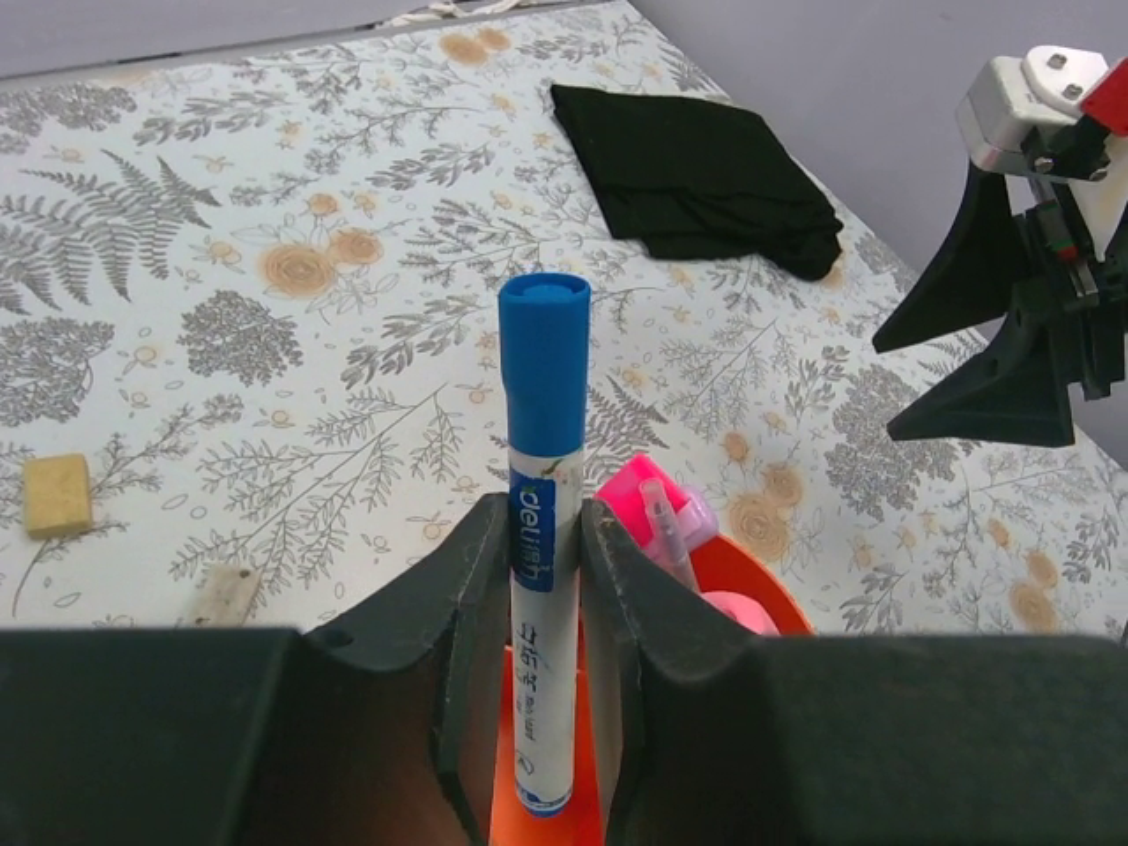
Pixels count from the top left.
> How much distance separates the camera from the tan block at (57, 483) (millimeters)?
286 mm
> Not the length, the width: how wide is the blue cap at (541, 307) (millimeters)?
15 mm
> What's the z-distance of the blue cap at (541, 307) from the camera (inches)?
4.4 in
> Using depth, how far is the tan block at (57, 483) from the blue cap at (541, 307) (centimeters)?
27.3 cm
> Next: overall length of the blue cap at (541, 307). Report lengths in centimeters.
3.2 cm
